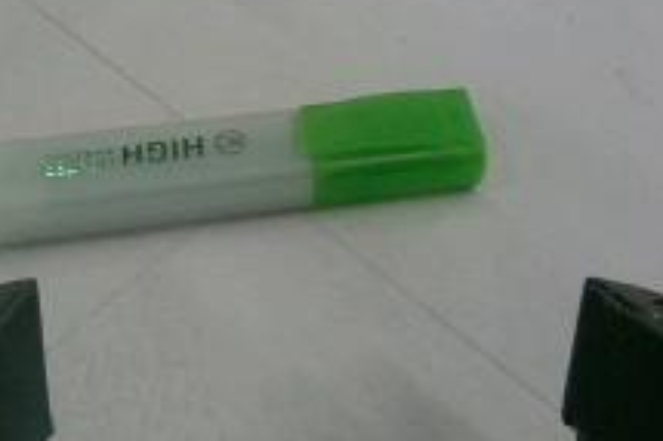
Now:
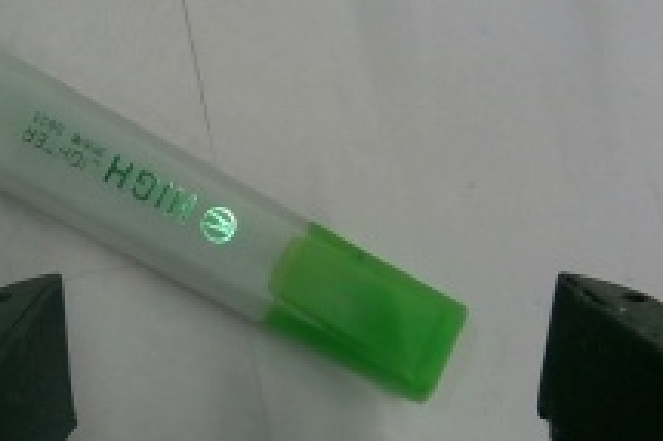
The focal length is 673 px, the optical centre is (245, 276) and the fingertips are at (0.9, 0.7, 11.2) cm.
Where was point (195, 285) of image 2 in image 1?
[245, 200]
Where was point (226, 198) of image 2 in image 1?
[224, 125]
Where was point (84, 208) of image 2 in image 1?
[122, 191]
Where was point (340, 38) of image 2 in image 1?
[236, 22]
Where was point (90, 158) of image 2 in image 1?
[105, 158]
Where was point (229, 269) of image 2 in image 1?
[260, 165]
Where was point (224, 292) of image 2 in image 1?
[266, 189]
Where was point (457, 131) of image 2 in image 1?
[363, 18]
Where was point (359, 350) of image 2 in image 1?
[404, 156]
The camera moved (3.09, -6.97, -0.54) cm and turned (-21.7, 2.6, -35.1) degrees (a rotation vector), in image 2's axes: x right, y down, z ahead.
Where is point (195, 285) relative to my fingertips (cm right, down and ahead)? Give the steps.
Same point in image 1: (245, 200)
Lens distortion: small
Without the rotation = (245, 200) rotated by (21.7, -2.6, 35.1) degrees = (346, -59)
Disparity in y = -59 − 285 = -344 px
Pixels from centre = -59 − 276 = -335 px
Depth = (focal length × move down − pixels from centre × move ahead) / disparity = (673 × (-6.97) − (-335) × (-0.54)) / (-344) = (-4690.81 − 180.9) / (-344) = -4871.71 / (-344) = 14.2 cm
Right of the camera = (x − centre x) × depth / focal length = (195 − 245) × 14.2 / 673 = -1.1 cm
Down from the camera = (y − centre y) × depth / focal length = (285 − 276) × 14.2 / 673 = 0.2 cm
From the fingertips = (right, down, depth) − fingertips = (-1.1, 0.2, 14.2) − (0.9, 0.7, 11.2) = (-2.0, -0.5, 3.0) cm
Between the fingers? no
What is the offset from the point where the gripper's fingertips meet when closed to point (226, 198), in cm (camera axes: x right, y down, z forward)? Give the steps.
Same point in image 1: (224, 125)
Lens distortion: small
Without the rotation = (224, 125) rotated by (21.7, -2.6, 35.1) degrees = (381, -156)
Disparity in y = -156 − 198 = -354 px
Pixels from centre = -156 − 276 = -432 px
Depth = (focal length × move down − pixels from centre × move ahead) / disparity = (673 × (-6.97) − (-432) × (-0.54)) / (-354) = (-4690.81 − 233.28) / (-354) = -4924.09 / (-354) = 13.9 cm
Right of the camera = (x − centre x) × depth / focal length = (226 − 245) × 13.9 / 673 = -0.4 cm
Down from the camera = (y − centre y) × depth / focal length = (198 − 276) × 13.9 / 673 = -1.6 cm
From the fingertips = (right, down, depth) − fingertips = (-0.4, -1.6, 13.9) − (0.9, 0.7, 11.2) = (-1.3, -2.3, 2.7) cm
Between the fingers? no
